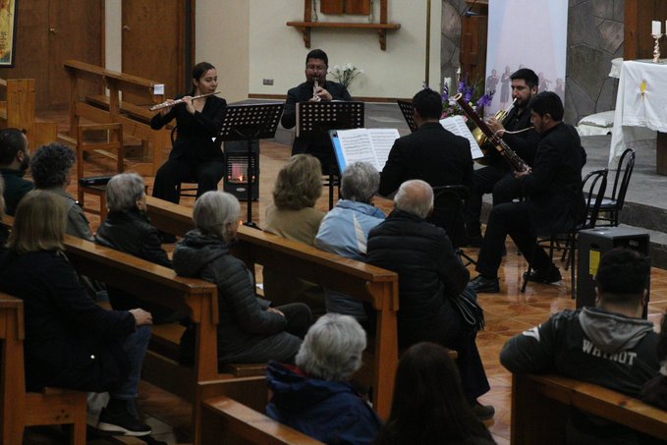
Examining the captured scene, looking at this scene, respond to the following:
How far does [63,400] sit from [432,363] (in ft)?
7.45

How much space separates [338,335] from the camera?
176 inches

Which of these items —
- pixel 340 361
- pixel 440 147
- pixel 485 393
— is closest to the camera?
pixel 340 361

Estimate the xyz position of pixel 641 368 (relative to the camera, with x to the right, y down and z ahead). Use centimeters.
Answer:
(87, 41, 463)

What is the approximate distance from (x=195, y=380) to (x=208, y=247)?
1.58 feet

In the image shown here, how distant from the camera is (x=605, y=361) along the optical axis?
471 cm

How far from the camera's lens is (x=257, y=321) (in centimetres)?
590

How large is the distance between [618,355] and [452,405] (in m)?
1.00

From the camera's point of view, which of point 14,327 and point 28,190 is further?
point 28,190

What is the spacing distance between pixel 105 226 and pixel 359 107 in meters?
3.96

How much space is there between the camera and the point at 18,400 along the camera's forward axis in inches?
222

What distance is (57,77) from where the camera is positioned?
2069 cm

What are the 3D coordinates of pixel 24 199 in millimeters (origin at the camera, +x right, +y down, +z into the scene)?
(-1052, -77, 5592)

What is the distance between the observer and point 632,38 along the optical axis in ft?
41.6

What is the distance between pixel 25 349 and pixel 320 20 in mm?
15616

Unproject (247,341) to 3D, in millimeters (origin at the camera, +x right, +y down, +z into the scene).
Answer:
(-318, 437, 6050)

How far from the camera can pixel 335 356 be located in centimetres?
444

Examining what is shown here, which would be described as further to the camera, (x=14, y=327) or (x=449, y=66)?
(x=449, y=66)

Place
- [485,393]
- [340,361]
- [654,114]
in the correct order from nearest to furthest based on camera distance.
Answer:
[340,361]
[485,393]
[654,114]

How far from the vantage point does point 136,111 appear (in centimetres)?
1610

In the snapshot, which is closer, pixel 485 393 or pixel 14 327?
pixel 14 327

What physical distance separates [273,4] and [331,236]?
14.8 metres

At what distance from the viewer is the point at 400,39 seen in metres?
21.0
